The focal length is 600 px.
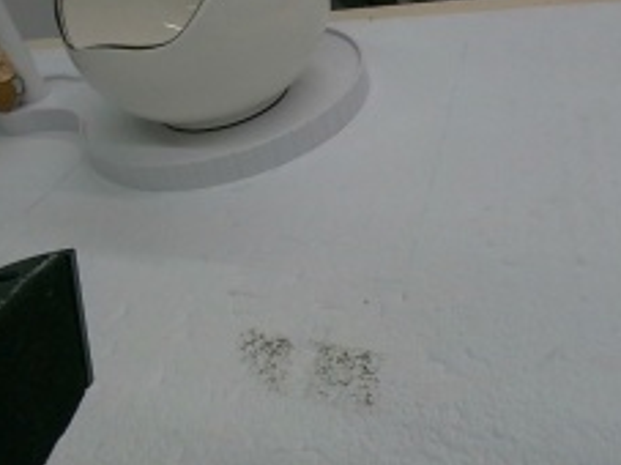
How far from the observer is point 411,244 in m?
0.228

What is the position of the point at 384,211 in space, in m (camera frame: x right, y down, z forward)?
(0.031, -0.008, 0.248)

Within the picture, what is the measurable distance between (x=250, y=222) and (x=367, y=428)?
117mm

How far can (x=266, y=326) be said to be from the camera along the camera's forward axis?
0.690 feet

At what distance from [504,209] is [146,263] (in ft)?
0.488

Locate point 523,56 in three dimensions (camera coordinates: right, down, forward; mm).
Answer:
(118, -97, 331)

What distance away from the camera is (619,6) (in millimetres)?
355

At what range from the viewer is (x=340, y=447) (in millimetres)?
168

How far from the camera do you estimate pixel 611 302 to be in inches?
7.41

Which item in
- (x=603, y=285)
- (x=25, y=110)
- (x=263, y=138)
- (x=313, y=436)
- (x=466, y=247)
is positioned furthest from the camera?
(x=25, y=110)

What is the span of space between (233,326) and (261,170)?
99 mm

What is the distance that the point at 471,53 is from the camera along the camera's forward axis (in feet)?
1.135

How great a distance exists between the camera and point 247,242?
9.84 inches

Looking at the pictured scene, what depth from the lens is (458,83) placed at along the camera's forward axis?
0.322 metres

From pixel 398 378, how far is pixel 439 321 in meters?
0.026

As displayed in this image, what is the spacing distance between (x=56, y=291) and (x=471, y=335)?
0.138 metres

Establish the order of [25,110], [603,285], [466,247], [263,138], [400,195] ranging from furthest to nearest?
[25,110] > [263,138] > [400,195] > [466,247] > [603,285]

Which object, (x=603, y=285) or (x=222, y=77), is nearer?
(x=603, y=285)

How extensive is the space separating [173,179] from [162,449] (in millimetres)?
147

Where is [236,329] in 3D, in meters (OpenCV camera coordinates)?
(-0.026, 0.035, 0.212)

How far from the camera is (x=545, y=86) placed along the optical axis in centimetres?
30.2

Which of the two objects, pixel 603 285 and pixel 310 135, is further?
pixel 310 135

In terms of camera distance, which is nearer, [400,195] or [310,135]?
[400,195]
